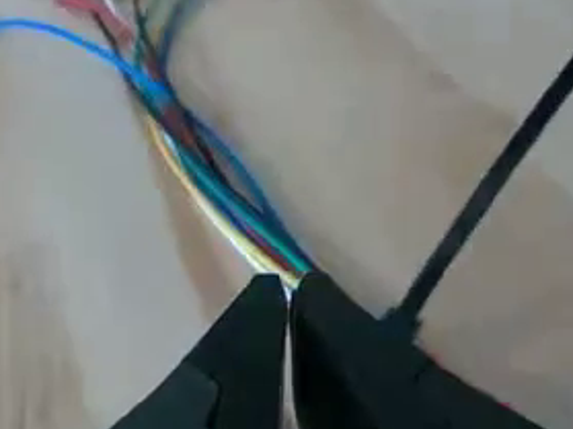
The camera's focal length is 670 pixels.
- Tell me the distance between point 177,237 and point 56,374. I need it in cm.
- Best guess: 5.1cm.
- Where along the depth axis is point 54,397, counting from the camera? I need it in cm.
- I'd estimate 16.8cm.
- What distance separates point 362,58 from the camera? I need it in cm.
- Roughly 22.8cm from the viewpoint.
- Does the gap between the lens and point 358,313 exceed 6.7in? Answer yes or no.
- no
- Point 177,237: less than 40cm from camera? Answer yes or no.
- yes
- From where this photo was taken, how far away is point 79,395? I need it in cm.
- Somewhere near 16.8cm.
